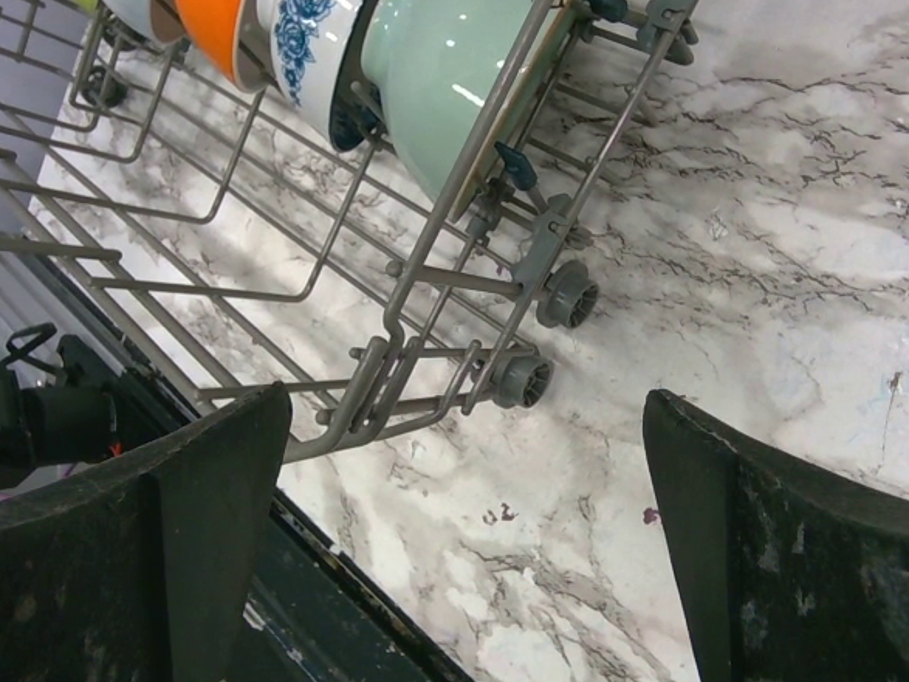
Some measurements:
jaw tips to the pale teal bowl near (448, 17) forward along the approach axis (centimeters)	12.8
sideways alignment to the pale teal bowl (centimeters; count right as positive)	-0.6
